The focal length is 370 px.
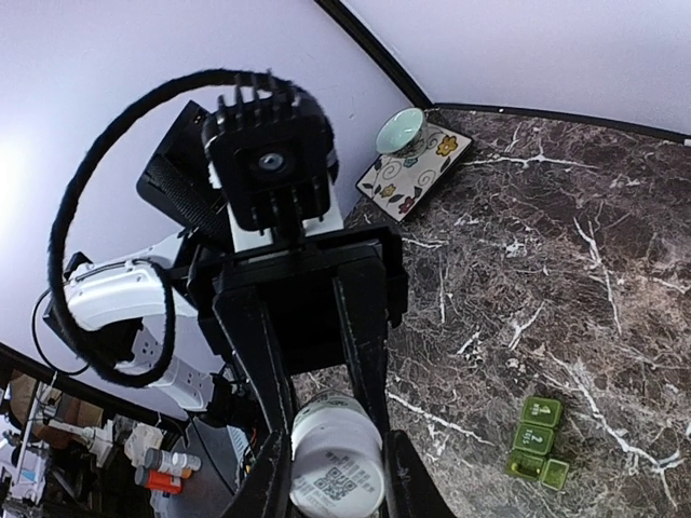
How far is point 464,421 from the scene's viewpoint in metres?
0.397

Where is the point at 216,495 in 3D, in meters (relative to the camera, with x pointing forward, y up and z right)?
(0.622, -0.481, -0.242)

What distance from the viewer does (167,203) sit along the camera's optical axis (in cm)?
22.0

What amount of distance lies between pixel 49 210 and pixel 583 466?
89.5 centimetres

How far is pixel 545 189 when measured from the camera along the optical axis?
0.467m

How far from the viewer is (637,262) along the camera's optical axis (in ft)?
1.071

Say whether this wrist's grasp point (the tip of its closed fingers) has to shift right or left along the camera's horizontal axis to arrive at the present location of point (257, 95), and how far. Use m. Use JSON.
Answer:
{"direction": "left", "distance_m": 0.023}

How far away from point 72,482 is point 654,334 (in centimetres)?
402.3

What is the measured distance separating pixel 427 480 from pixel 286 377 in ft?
0.250

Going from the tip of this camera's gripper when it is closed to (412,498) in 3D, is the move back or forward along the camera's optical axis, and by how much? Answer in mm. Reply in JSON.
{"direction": "back", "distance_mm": 32}

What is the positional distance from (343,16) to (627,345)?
76.7 cm

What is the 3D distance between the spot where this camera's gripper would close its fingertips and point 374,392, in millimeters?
35

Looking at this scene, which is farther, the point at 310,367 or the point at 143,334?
the point at 143,334

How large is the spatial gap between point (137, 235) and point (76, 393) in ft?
1.338

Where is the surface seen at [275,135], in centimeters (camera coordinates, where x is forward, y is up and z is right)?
(10.0, 3.5, -1.7)

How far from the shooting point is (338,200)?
817mm

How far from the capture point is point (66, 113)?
0.517 metres

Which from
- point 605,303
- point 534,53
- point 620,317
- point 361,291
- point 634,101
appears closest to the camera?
point 361,291

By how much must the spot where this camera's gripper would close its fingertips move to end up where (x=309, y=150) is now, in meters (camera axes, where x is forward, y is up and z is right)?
(0.014, 0.085, -0.008)

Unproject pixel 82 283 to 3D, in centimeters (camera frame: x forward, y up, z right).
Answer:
(33.2, -2.5, -27.0)

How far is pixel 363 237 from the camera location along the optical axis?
175mm

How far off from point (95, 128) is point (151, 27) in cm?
21.6

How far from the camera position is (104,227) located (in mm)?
618

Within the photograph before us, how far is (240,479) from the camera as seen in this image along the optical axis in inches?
23.71

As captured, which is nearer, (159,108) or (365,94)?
(159,108)

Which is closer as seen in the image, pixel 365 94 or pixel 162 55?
pixel 162 55

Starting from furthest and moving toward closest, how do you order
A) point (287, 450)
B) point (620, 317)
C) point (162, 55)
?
point (162, 55), point (620, 317), point (287, 450)
